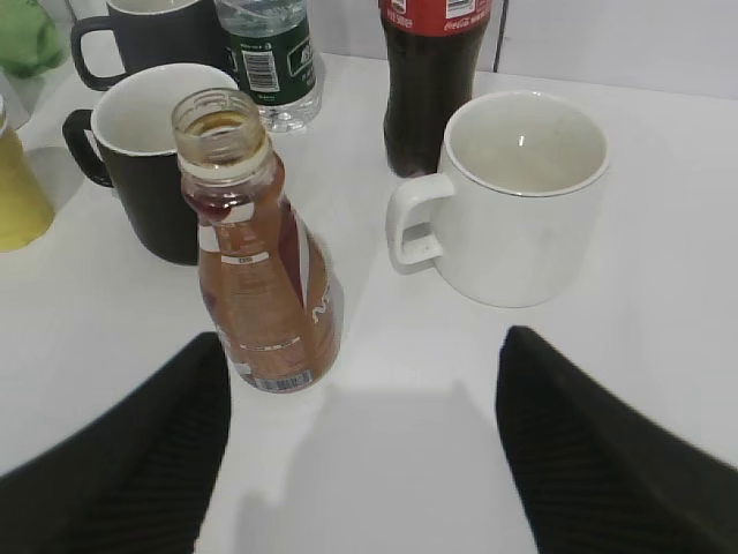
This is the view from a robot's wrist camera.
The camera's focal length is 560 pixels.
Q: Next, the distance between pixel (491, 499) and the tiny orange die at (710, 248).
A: I don't see the tiny orange die anywhere in the frame.
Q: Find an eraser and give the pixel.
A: I don't see an eraser.
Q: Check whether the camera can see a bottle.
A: Yes.
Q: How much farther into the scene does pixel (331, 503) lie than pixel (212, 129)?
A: About 6.4 centimeters.
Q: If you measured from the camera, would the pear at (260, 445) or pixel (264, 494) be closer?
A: There isn't a pear in this view.
